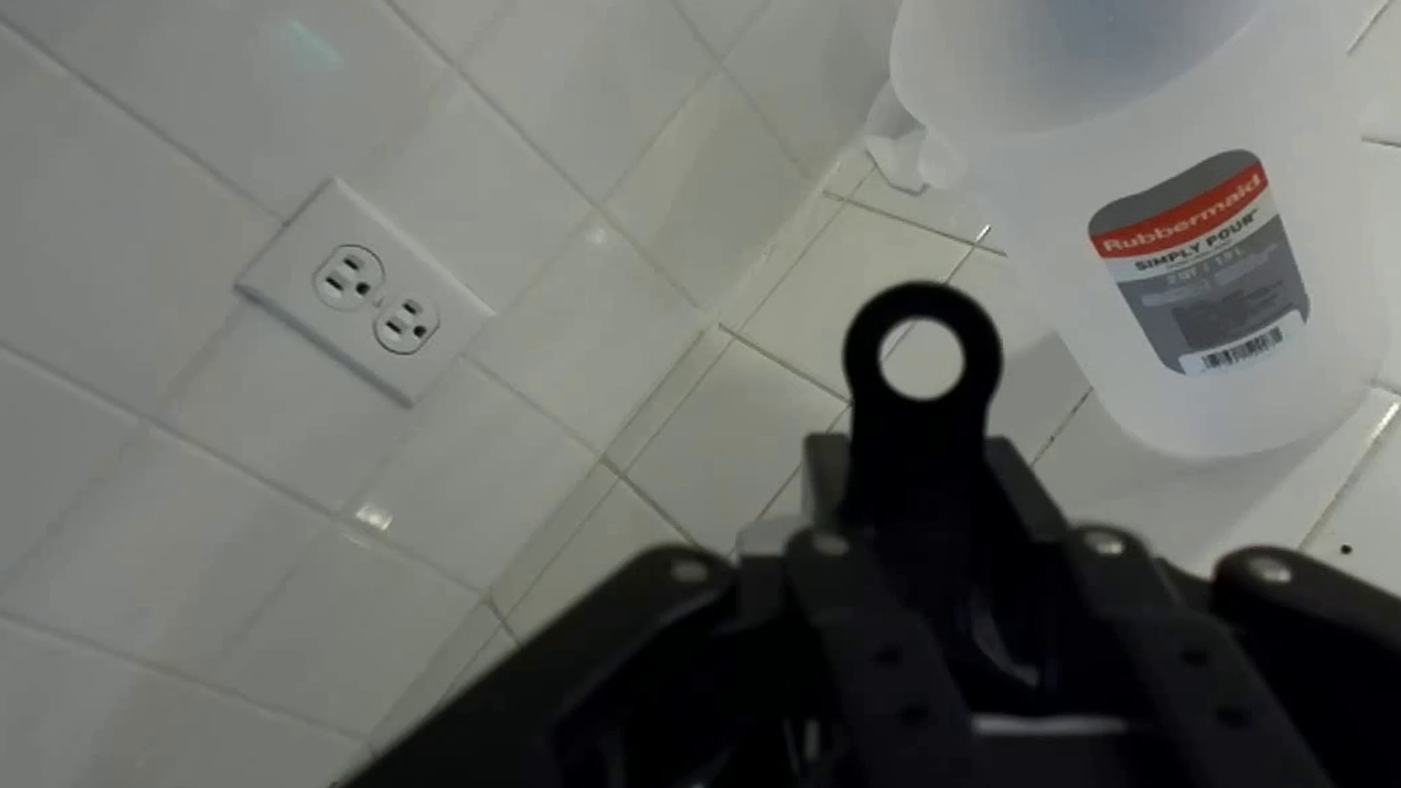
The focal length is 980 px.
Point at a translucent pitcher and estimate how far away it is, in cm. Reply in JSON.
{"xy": [1204, 397], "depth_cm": 36.2}
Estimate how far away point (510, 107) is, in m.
0.51
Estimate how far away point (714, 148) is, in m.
0.59
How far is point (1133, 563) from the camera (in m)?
0.12
